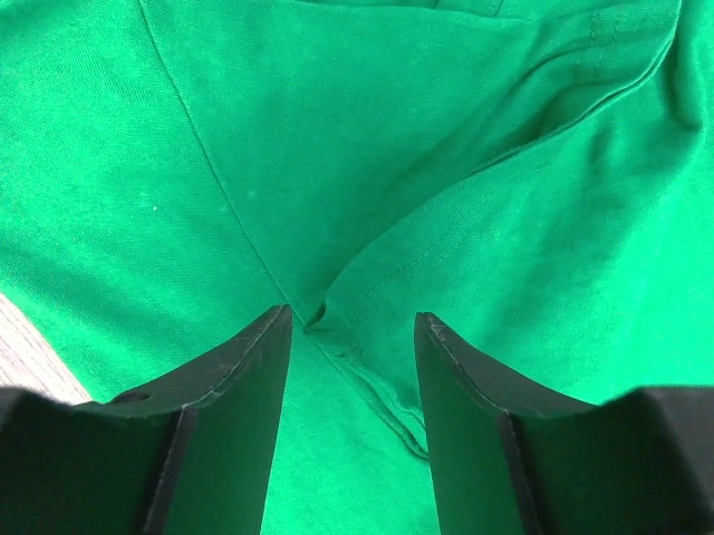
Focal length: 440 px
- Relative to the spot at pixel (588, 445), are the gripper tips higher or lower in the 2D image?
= Higher
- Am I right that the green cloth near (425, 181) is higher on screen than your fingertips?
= Yes
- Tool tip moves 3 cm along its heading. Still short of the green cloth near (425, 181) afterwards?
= Yes
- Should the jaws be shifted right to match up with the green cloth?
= Yes
